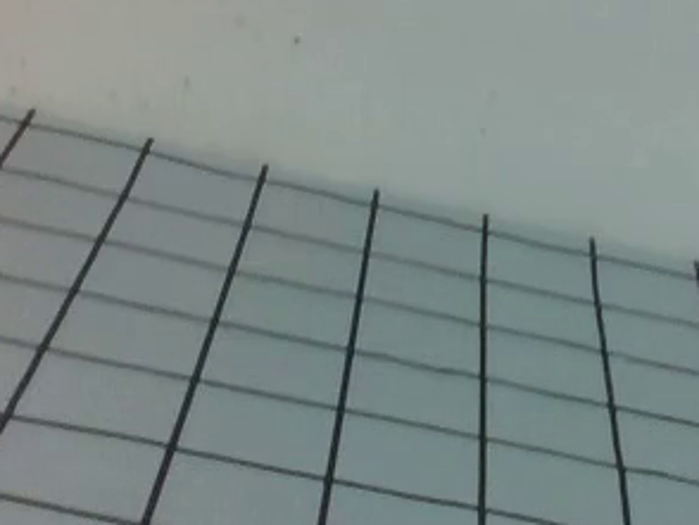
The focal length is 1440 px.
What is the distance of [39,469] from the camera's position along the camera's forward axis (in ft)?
1.410

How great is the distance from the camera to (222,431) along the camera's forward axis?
46.4cm

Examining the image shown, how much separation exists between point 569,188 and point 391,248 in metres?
0.090

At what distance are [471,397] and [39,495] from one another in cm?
16.2

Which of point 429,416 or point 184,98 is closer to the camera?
point 429,416

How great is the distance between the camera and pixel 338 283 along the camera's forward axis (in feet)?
1.852

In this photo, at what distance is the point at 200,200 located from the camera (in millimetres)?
601

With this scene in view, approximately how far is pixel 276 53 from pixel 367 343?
148 mm

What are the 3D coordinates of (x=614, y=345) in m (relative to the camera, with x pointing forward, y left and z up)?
(0.566, -0.105, -0.032)

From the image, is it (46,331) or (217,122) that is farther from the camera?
(217,122)

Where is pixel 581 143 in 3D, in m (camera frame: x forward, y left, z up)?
(0.621, -0.099, 0.051)

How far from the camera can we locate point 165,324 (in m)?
0.514

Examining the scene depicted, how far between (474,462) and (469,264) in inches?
5.51

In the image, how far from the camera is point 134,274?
0.538 meters

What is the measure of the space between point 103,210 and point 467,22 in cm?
16.5

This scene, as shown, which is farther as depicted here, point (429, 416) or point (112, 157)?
point (112, 157)

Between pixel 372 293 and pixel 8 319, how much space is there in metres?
0.138

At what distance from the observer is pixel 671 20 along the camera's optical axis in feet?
1.942

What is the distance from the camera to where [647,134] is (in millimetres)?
616

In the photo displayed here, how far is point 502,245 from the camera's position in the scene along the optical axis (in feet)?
2.039

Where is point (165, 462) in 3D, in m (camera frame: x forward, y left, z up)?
(0.446, 0.056, -0.061)
